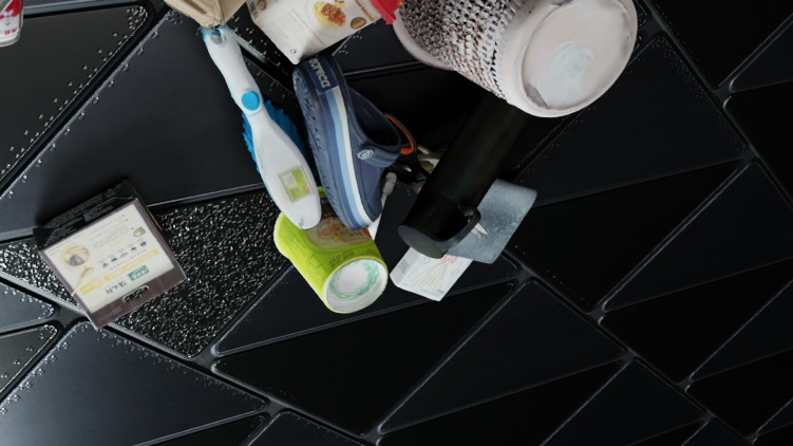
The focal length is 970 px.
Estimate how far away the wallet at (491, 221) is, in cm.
123.4
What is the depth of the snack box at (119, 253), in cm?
103.4
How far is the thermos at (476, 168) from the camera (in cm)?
108.8
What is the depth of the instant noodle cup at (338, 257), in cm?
112.0
